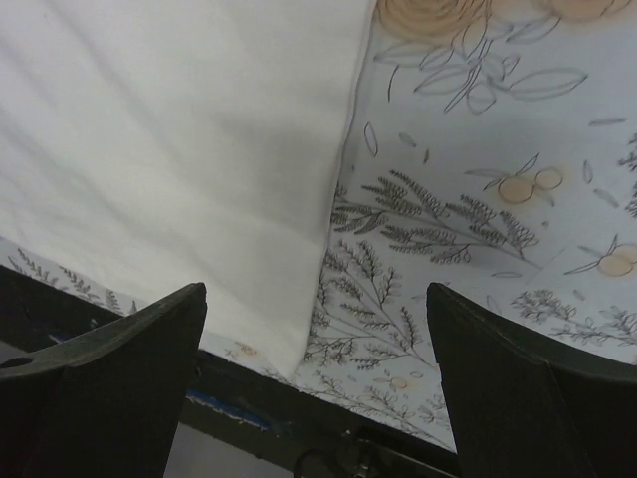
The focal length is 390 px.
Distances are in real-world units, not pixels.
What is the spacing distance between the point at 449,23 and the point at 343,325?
0.476 feet

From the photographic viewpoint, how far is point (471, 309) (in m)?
0.114

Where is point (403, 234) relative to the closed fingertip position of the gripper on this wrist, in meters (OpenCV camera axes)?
(0.037, -0.023, 0.016)

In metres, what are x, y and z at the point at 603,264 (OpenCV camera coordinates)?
(0.107, 0.008, 0.145)

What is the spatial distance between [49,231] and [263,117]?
184mm

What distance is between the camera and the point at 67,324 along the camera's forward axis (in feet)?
1.039

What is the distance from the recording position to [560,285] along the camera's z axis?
15.5cm

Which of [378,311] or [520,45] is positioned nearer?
[520,45]

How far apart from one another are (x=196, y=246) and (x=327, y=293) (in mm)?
76

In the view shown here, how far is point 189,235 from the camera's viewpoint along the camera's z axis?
0.208m

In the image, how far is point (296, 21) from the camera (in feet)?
0.433

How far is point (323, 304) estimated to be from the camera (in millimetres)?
204

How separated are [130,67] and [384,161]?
113mm

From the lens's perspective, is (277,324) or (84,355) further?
(277,324)

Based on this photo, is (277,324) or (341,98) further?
(277,324)

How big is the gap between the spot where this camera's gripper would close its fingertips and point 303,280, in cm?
5.0

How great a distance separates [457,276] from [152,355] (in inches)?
4.88

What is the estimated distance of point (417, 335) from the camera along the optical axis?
0.195 m

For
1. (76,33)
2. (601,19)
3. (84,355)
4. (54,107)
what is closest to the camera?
(84,355)

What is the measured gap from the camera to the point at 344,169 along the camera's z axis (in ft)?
0.516

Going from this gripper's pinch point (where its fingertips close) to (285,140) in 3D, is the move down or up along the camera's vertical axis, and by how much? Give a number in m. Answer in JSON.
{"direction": "up", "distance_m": 0.061}

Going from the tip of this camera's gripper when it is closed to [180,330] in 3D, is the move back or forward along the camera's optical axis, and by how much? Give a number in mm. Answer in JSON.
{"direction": "back", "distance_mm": 28}

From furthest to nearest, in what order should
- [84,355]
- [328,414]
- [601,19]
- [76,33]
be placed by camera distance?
[328,414] → [76,33] → [601,19] → [84,355]

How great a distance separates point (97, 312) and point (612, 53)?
32.5cm

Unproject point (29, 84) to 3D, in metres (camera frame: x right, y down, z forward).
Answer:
(-0.139, -0.077, 0.186)

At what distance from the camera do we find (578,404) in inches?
2.43

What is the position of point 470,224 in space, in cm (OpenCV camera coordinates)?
(6.0, -0.7, 15.3)
